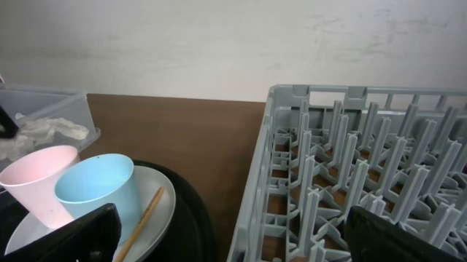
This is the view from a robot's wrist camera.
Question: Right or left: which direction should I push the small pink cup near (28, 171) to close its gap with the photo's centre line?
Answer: right

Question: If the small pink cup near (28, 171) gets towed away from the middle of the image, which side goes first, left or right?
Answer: left

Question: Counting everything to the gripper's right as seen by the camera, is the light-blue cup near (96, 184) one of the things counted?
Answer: no

